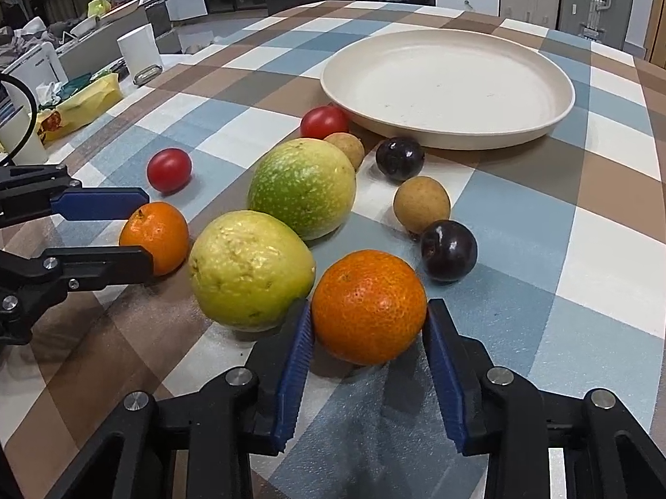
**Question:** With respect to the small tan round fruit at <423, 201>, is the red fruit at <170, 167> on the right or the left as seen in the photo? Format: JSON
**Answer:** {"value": "left"}

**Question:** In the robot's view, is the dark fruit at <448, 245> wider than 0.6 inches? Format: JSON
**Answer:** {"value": true}

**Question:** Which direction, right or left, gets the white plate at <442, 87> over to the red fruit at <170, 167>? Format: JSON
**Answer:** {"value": "left"}

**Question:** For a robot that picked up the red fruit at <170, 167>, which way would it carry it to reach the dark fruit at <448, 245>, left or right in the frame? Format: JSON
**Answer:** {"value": "right"}

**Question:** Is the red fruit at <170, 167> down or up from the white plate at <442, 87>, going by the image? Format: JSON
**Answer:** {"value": "down"}

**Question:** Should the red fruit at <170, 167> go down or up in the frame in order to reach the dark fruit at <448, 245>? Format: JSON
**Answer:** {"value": "down"}

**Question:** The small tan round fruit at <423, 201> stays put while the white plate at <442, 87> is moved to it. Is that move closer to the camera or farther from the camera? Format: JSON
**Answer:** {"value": "closer"}

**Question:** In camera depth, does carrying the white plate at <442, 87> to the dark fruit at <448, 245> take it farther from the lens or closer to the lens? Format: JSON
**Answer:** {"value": "closer"}

